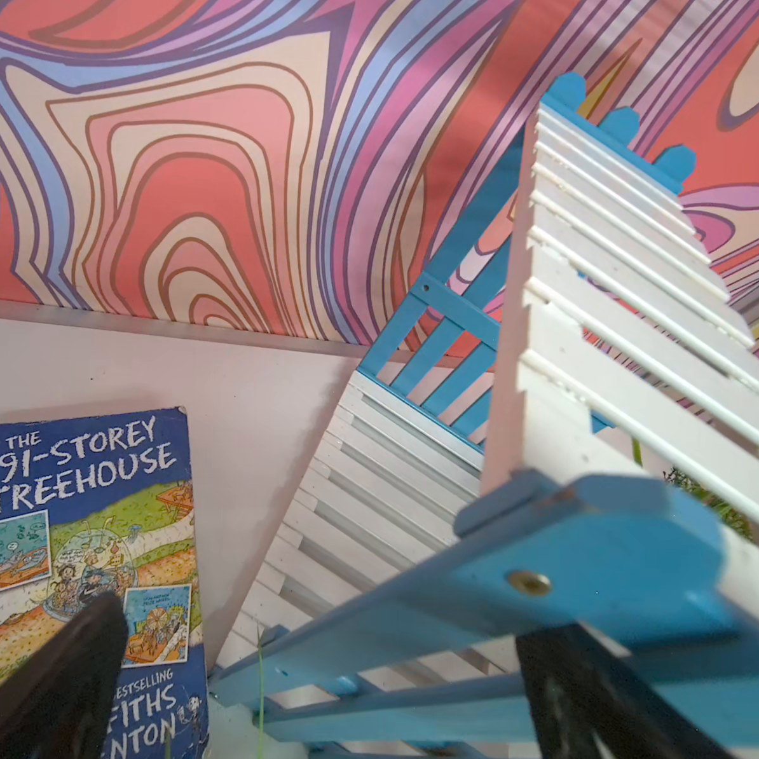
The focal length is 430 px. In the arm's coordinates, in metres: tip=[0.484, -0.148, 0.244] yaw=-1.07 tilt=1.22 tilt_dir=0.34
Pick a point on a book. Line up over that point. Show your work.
Book: pixel (79, 517)
Going straight down, the gripper lands at: (176, 709)
Error right in the picture ≈ -0.078 m
Error up in the picture ≈ 0.091 m
Picture right, in the arm's axes = (cos(yaw), sin(yaw)) = (cos(-1.07), sin(-1.07)) = (0.480, -0.877)
Picture up, in the arm's axes = (-sin(yaw), cos(yaw)) = (0.877, 0.480)
Move = error right × picture right + error up × picture up = -0.078 × (0.480, -0.877) + 0.091 × (0.877, 0.480) = (0.042, 0.112) m
Goal = tip + move = (0.484, -0.148) + (0.042, 0.112) = (0.526, -0.036) m
Distance to move = √(0.042² + 0.112²) = 0.120 m
Lined up before moving (within 0.02 m)? 0.120 ≥ 0.02, so no
